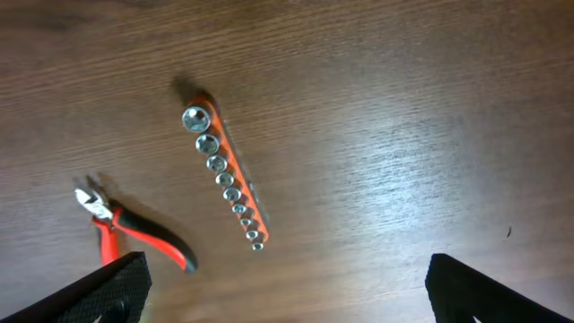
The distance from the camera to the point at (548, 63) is 17.5 centimeters.
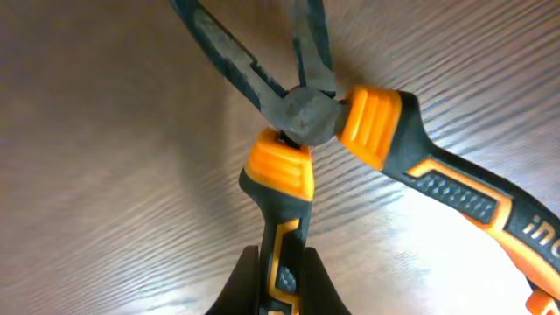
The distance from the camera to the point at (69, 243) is 16.0 centimeters.
